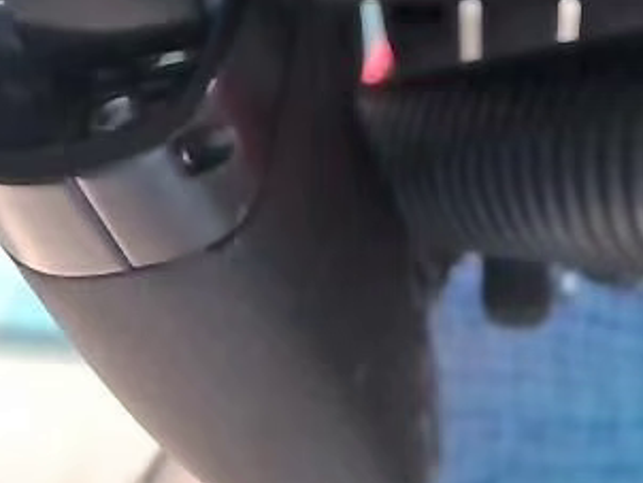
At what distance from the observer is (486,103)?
63mm

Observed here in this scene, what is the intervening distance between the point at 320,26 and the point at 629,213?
0.119 ft

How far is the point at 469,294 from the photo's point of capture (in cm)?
20.6

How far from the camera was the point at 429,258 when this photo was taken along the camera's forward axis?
0.251 ft

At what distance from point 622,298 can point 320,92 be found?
22.3cm

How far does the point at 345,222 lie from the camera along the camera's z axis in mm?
65

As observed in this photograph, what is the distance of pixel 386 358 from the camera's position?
2.84 inches

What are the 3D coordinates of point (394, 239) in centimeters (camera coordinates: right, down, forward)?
(0.8, 0.0, 7.1)

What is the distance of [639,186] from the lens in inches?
2.07

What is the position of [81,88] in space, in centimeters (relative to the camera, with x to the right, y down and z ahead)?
(-2.1, -1.4, 6.1)

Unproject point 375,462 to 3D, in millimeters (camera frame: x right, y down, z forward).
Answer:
(7, 26, 77)

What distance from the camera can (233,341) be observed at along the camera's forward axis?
0.063 metres

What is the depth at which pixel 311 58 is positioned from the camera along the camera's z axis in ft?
0.206

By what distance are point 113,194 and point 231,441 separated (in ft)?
0.107

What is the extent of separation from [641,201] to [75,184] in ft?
0.154

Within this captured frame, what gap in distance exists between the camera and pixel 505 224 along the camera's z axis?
2.53 inches
